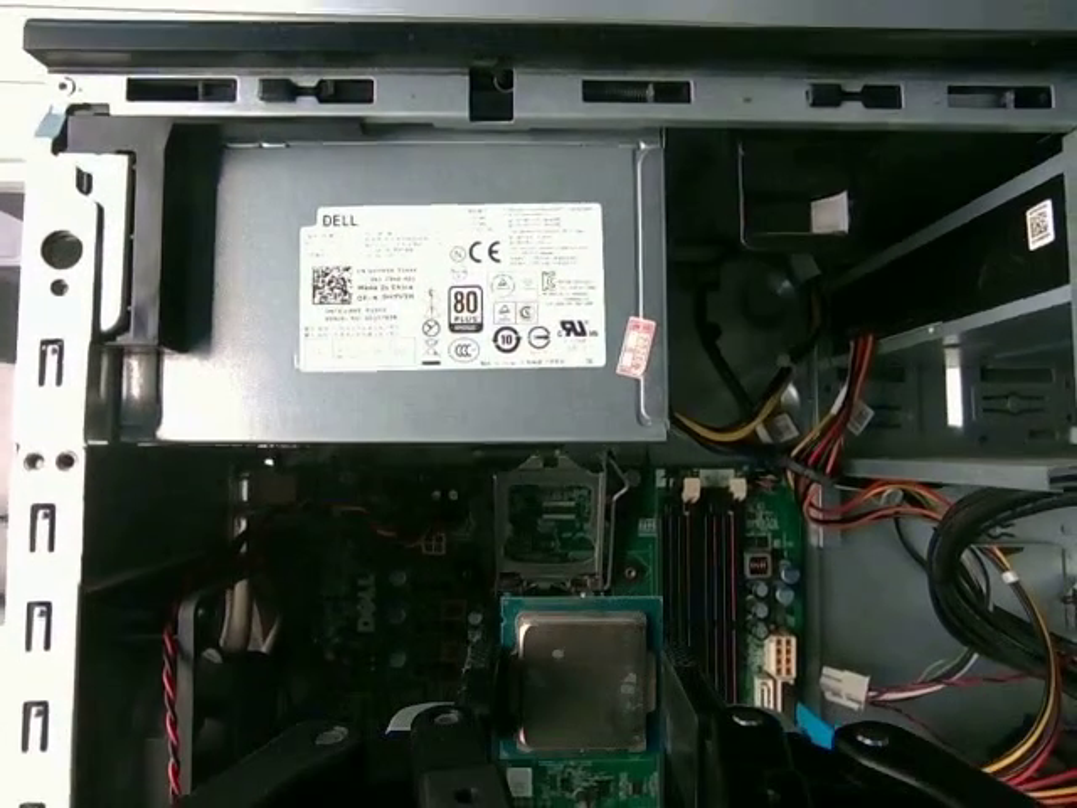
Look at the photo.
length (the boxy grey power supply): 11 cm
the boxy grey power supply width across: 8 cm
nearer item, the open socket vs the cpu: the cpu
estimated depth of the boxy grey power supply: 17 cm
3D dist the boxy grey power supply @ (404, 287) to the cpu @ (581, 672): 10 cm
